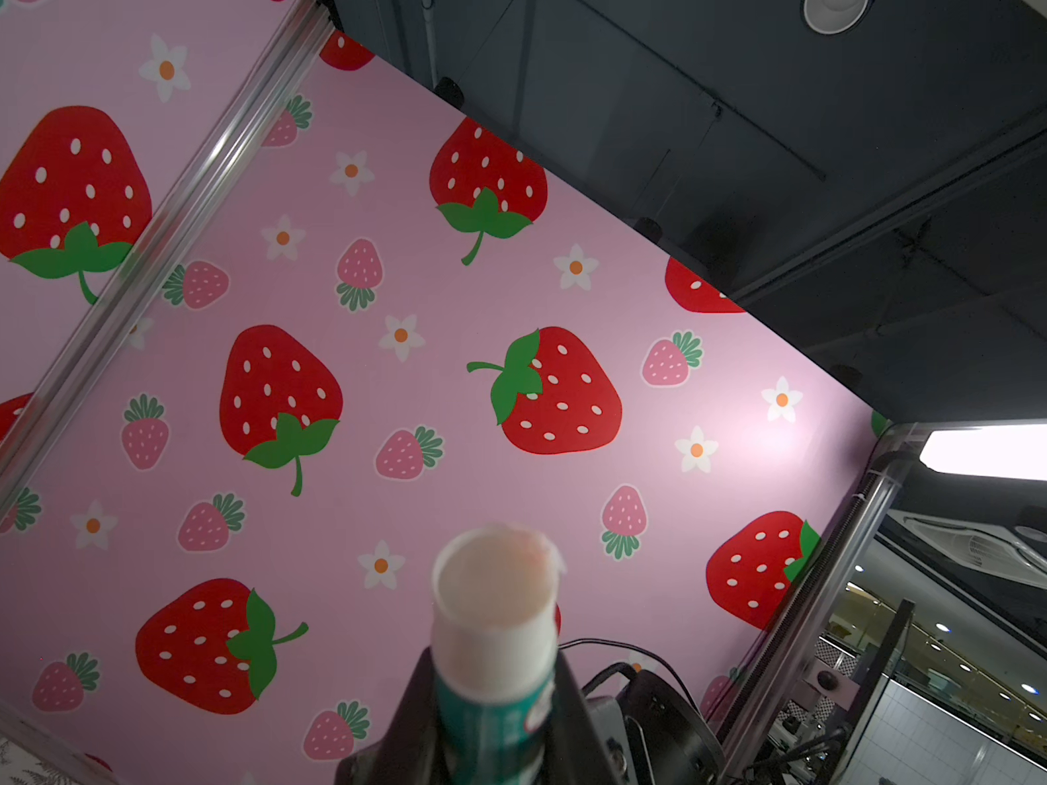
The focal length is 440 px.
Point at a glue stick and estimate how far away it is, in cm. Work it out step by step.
Location: (495, 571)
Edge pixels: (433, 658), (554, 661)
Span in the image = √((554 − 433)² + (661 − 658)²) = 121 px
Actual span ≈ 1.9 cm
Depth = focal length × actual span ÷ span in the image = 440 × 1.9 ÷ 121 = 6.9 cm
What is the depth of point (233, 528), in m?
0.598
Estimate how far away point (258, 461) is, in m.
0.604
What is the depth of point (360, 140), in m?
0.631
